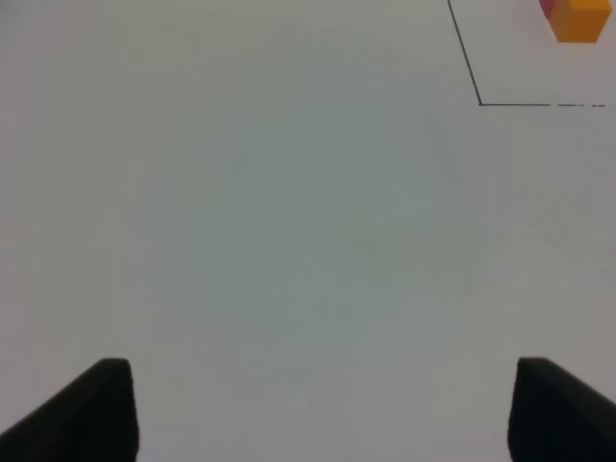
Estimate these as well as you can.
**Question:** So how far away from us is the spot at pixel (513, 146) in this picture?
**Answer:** It's about 46.2 cm away.

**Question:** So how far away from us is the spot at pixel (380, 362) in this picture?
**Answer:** It's about 34.9 cm away.

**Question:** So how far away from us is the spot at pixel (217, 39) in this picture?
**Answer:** It's about 52.6 cm away.

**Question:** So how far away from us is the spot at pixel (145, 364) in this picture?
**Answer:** It's about 34.2 cm away.

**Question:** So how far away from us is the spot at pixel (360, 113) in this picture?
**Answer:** It's about 47.9 cm away.

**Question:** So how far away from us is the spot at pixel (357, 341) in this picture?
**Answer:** It's about 35.7 cm away.

